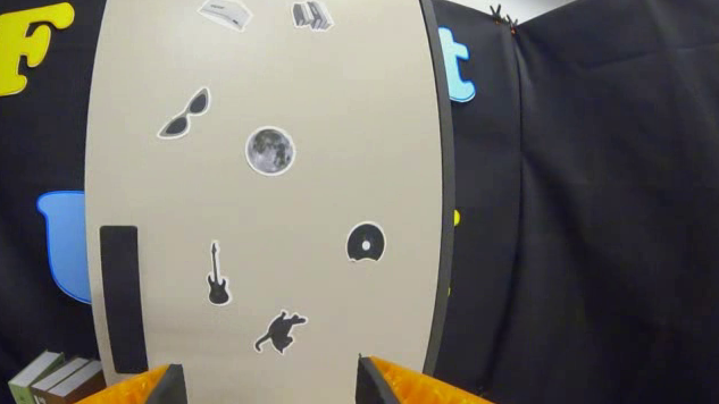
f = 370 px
> Estimate how far from the lens the spot at pixel <337, 36> is. In centimetres, please.
36.6 centimeters
> Of the two, the spot at pixel <478, 318> and the tall beige cabinet located at <268, 220>, which one is farther back?
The spot at pixel <478, 318>
> The spot at pixel <484, 166> is how far from the camera? In centimetres, please.
120.3 centimeters
> How far back from the lens is the dark vertical handle located at <122, 297>? In centimetres, please.
25.9 centimeters
> What's the camera's distance to the spot at pixel <298, 295>? In centimetres, please.
33.7 centimeters
> What's the distance between the tall beige cabinet located at <268, 220> and the dark vertical handle located at <122, 297>? In centimetres, please.
15.4 centimeters
